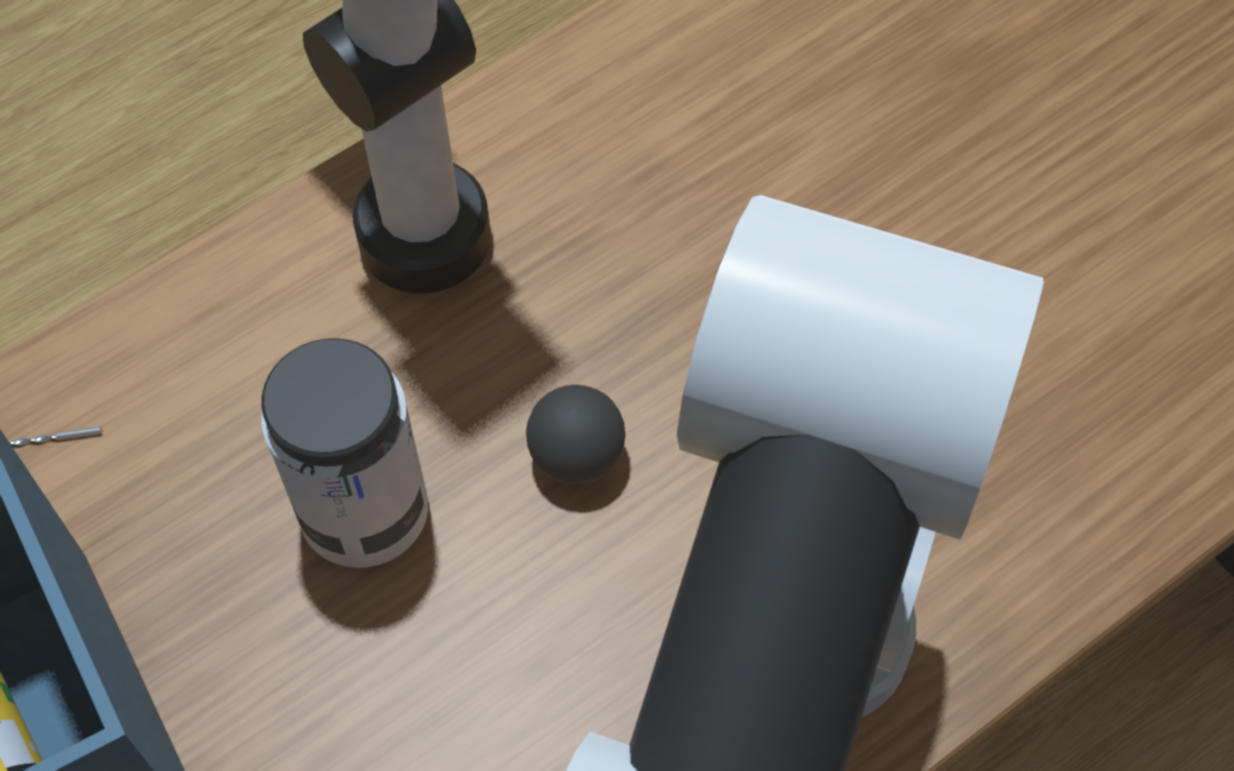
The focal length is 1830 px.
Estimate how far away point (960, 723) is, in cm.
98.9
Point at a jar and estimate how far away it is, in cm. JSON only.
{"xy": [345, 451], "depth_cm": 91.2}
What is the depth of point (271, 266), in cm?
113.1
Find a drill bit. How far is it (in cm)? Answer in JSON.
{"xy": [60, 436], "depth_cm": 107.1}
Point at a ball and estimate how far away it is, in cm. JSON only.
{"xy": [576, 434], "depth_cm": 101.4}
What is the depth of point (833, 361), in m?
0.48
